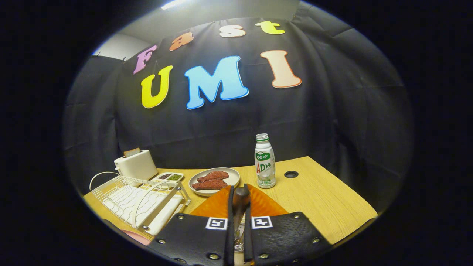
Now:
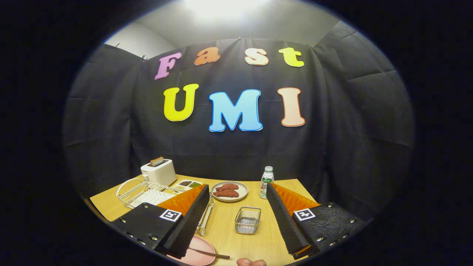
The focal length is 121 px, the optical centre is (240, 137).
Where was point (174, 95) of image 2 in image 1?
[150, 82]
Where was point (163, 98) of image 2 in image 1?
[141, 88]
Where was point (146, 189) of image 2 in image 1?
[120, 185]
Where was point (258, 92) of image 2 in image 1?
[238, 57]
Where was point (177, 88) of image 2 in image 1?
[153, 75]
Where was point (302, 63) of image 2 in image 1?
[282, 31]
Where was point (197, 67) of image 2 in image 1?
[172, 52]
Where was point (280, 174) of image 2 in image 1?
[284, 151]
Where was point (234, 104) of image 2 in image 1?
[211, 74]
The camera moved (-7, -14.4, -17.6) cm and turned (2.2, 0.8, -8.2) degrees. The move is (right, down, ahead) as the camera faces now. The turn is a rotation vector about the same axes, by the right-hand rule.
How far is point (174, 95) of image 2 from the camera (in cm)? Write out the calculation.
In image 1: (150, 82)
Lens distortion: too large to triangulate
Depth ≈ 78.1 cm
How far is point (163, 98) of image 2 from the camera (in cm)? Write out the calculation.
In image 1: (141, 88)
Lens distortion: too large to triangulate
Depth ≈ 78.6 cm
